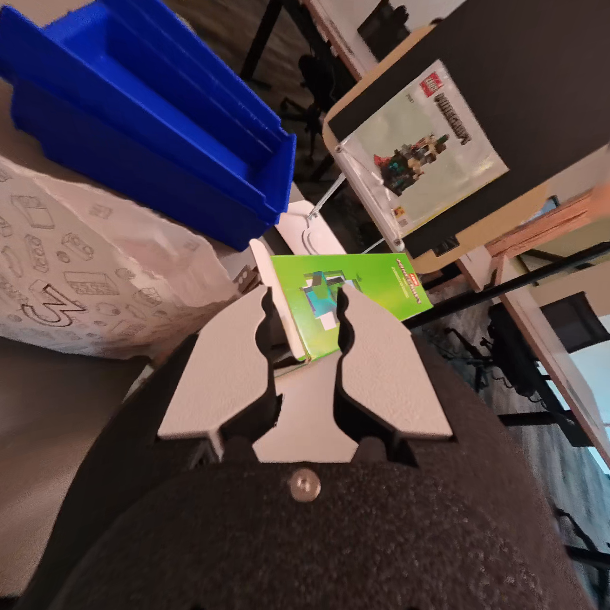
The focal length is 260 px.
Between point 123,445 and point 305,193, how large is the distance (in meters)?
2.12

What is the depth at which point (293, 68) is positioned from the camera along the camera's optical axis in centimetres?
292.2

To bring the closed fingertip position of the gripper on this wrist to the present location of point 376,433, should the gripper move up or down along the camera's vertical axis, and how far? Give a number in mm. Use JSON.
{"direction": "down", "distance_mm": 41}

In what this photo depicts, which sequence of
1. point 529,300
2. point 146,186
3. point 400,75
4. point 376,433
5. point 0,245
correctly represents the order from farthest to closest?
point 529,300 → point 400,75 → point 146,186 → point 0,245 → point 376,433

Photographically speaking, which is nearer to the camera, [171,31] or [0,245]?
[0,245]

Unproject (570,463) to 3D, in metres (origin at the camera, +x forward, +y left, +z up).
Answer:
(3.273, -3.399, -2.022)

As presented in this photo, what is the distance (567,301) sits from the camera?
1998 millimetres

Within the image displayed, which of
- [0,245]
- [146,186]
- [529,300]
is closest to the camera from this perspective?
[0,245]

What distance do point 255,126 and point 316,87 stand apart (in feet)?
6.44

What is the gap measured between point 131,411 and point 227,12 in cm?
377.5

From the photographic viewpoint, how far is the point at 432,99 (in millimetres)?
398

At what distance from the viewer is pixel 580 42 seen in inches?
13.59

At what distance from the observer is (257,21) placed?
9.270 ft

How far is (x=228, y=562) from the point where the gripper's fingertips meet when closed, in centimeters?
11.5

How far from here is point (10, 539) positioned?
0.19 m

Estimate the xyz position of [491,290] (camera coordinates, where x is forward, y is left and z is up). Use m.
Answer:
(1.291, -0.940, 0.071)

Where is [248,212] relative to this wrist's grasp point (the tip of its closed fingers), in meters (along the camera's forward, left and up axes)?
(0.215, 0.080, 0.121)

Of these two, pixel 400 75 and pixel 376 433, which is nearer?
pixel 376 433

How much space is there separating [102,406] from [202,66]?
0.48 meters

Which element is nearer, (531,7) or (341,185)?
(531,7)

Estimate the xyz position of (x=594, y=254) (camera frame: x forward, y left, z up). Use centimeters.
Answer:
(103.6, -117.4, 20.6)

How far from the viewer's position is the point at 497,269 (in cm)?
181.1

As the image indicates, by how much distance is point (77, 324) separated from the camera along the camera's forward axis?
18.7 centimetres

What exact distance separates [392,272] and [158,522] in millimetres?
329

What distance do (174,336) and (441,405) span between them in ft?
0.71

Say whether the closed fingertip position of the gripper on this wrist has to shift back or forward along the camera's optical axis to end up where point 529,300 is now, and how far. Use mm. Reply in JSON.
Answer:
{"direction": "forward", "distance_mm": 1633}

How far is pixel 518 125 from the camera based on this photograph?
37.5 cm
